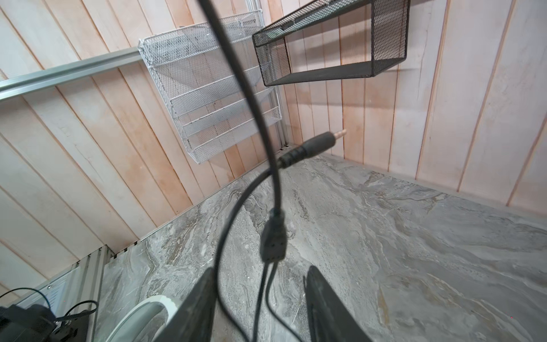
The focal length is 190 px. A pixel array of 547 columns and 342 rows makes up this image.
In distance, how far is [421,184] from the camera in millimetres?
461

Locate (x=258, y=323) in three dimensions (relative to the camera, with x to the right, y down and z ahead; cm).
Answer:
(-0.1, 23.5, 30.7)

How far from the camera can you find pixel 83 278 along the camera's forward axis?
508 mm

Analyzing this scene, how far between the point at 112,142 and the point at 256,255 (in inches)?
19.72

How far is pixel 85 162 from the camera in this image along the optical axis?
1.736 ft

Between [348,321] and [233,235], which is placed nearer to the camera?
[348,321]

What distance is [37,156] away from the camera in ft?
1.565

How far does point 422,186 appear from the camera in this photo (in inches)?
16.90

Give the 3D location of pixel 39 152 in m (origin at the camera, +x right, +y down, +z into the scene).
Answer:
(-0.550, -0.033, 0.477)

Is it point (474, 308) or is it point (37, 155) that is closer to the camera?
point (474, 308)

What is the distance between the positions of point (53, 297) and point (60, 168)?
12.08 inches

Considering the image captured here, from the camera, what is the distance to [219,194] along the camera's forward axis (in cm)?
64.5

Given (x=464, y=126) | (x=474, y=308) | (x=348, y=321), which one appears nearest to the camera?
(x=348, y=321)

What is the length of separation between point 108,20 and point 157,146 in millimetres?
317

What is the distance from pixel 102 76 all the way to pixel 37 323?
501 millimetres

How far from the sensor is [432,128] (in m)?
0.410

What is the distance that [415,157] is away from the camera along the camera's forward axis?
46.1 centimetres

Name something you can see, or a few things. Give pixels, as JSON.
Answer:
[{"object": "splitter", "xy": [274, 242]}, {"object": "plug", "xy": [319, 142]}]
